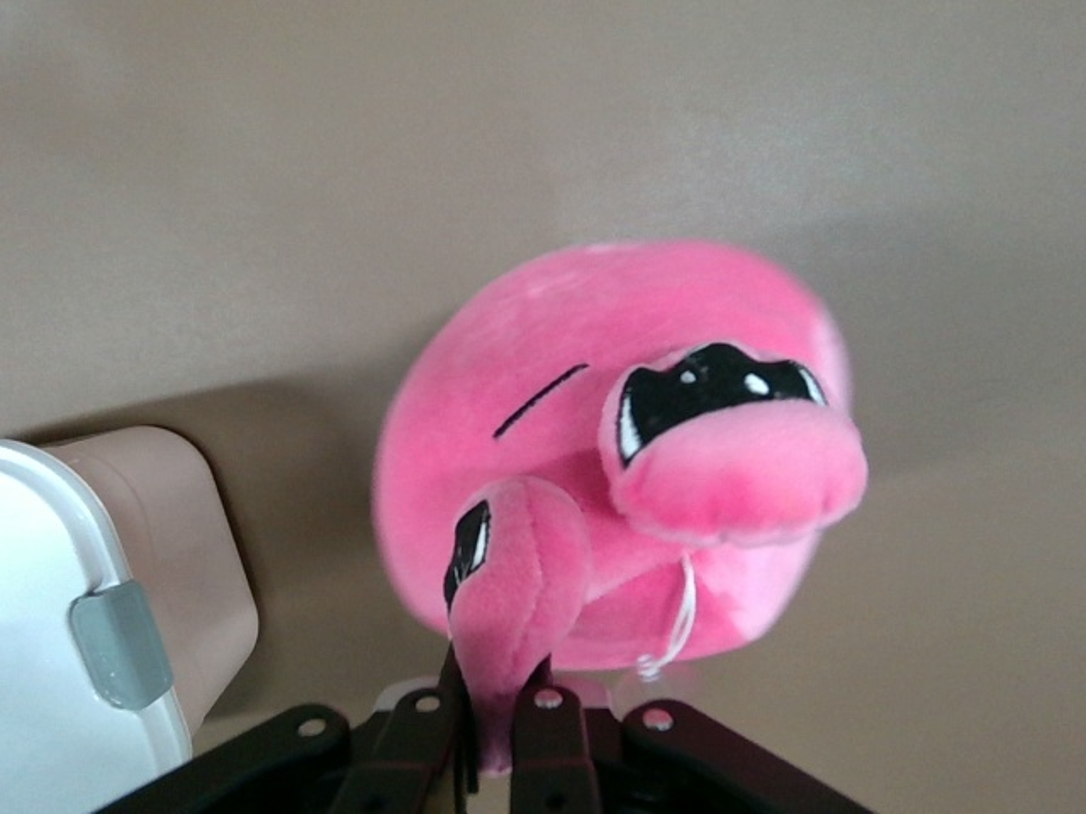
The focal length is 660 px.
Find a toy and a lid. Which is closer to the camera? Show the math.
Toy: at (620, 453), depth ≈ 16.6 cm
Lid: at (92, 719), depth ≈ 33.2 cm
Compare the depths: 16.6 < 33.2
Answer: toy
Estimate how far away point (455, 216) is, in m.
0.422
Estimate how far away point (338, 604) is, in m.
0.493
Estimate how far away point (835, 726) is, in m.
0.479
